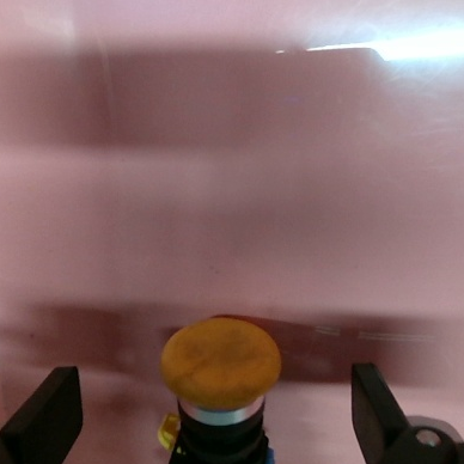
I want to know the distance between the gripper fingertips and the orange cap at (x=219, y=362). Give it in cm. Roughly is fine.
about 2 centimeters
